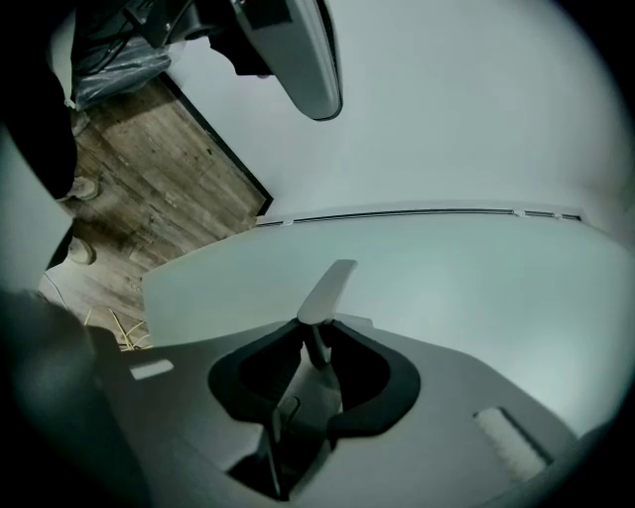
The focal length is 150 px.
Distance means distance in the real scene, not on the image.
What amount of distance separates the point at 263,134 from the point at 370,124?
59.5 centimetres

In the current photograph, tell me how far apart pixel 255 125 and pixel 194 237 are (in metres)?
0.747

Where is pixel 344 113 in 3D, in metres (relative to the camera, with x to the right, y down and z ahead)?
(0.121, -0.630, 0.533)

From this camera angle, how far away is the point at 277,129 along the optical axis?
0.676m

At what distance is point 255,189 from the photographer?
3.654 ft

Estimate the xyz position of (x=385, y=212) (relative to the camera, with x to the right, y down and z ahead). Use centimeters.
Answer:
(33.0, -19.1, 68.6)

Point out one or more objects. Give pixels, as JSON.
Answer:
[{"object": "flat handle", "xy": [329, 287]}]

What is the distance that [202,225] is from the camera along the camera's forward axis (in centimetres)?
78.4

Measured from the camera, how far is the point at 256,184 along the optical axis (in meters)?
1.094

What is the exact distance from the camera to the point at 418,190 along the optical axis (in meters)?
0.654

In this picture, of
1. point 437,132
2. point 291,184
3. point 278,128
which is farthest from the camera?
point 291,184

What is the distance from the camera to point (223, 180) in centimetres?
87.2

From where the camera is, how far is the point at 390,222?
65.0 cm

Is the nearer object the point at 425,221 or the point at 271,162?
the point at 425,221

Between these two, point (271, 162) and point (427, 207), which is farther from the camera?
point (271, 162)

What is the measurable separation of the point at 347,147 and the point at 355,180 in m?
0.195

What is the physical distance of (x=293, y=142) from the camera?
2.396 ft

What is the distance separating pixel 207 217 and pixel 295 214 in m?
0.566
